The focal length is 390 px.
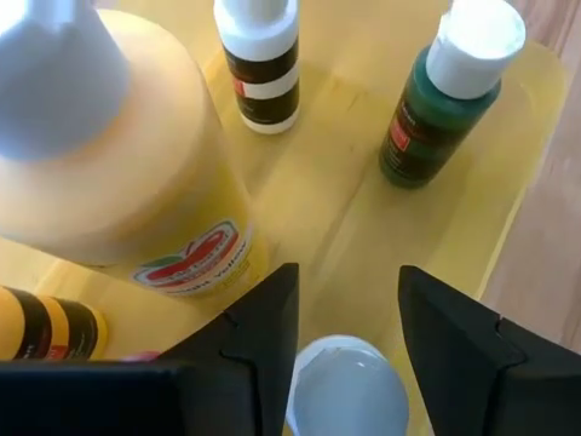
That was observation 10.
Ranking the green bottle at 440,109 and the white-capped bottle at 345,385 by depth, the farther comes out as the green bottle.
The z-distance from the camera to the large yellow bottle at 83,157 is 64 mm.
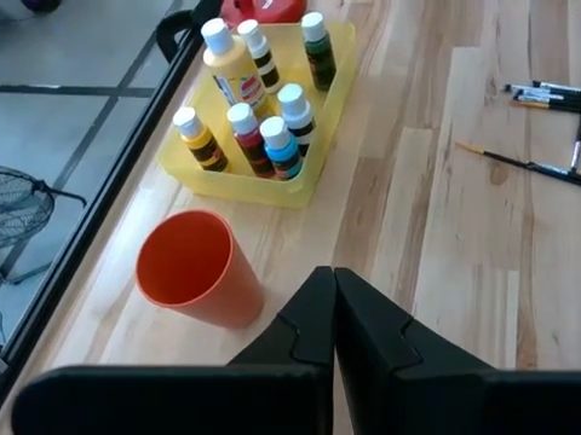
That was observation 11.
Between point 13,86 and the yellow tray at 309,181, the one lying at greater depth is point 13,86.
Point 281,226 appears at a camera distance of 450 mm.
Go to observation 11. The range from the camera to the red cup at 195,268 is 373 mm.
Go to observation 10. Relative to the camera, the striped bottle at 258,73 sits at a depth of 171 mm.
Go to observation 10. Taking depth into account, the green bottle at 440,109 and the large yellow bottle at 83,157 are 123 mm apart.
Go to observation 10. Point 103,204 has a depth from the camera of 67 mm.
